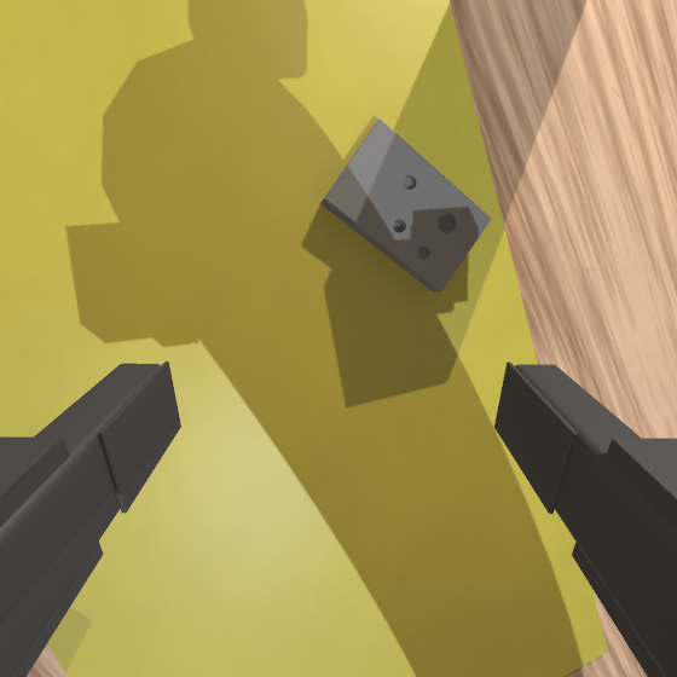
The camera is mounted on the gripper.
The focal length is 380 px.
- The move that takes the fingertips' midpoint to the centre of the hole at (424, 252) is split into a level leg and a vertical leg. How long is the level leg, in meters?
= 0.063
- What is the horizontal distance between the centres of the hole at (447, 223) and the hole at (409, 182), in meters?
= 0.022
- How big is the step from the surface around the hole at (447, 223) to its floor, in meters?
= 0.005
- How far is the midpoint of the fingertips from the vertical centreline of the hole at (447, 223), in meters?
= 0.078
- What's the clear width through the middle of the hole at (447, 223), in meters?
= 0.008
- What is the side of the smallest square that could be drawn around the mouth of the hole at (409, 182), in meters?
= 0.006
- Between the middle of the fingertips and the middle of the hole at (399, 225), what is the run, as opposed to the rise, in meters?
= 0.064
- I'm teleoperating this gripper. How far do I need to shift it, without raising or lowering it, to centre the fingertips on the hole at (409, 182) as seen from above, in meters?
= 0.081
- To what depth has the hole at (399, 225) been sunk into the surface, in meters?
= 0.006
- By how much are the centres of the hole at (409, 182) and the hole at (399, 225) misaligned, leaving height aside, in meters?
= 0.017
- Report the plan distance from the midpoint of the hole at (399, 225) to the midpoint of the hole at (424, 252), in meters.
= 0.015
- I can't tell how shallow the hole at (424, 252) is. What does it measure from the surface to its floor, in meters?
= 0.004
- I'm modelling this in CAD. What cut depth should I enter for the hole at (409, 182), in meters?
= 0.004
